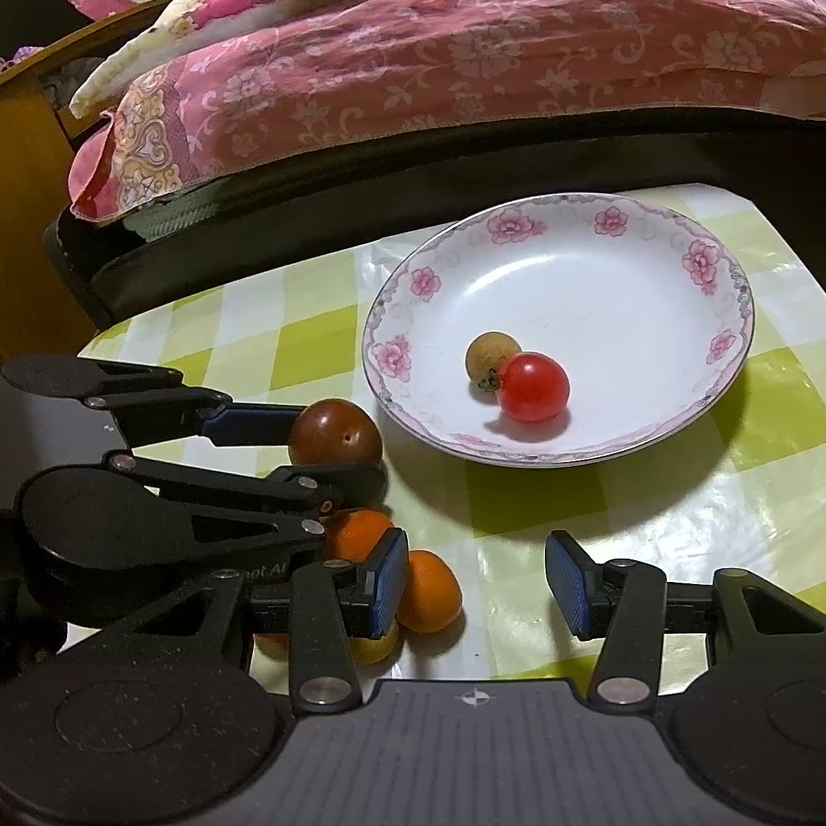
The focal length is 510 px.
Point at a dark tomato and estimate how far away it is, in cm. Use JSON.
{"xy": [332, 431], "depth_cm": 19.8}
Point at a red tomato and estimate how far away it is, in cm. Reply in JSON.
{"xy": [534, 394], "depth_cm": 20.2}
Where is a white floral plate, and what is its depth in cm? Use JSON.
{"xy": [613, 286], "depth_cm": 25.8}
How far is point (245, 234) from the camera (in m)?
0.34
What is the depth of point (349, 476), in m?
0.19
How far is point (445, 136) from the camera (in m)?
0.31
